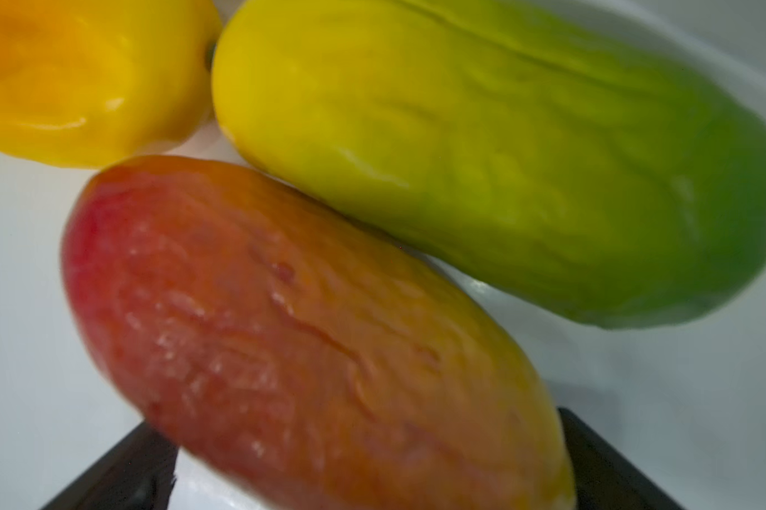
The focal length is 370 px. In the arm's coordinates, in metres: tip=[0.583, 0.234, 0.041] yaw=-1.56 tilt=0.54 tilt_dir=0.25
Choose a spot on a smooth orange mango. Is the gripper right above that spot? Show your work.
Smooth orange mango: pixel (29, 34)
Going straight down, the gripper lands at: (373, 395)
Gap right in the picture ~ -0.072 m
Gap up in the picture ~ 0.087 m
Picture right, in the arm's axes = (cos(yaw), sin(yaw)) = (cos(-1.56), sin(-1.56)) = (0.011, -1.000)
Picture up, in the arm's axes = (-sin(yaw), cos(yaw)) = (1.000, 0.011)
Move = gap right * picture right + gap up * picture up = -0.072 * (0.011, -1.000) + 0.087 * (1.000, 0.011) = (0.086, 0.073) m
New position = tip + move = (0.583, 0.234) + (0.086, 0.073) = (0.669, 0.307) m
Length of the move = sqrt(0.086**2 + 0.073**2) = 0.113 m
Lined up (within 0.02 m)? 0.113 >= 0.02, so no
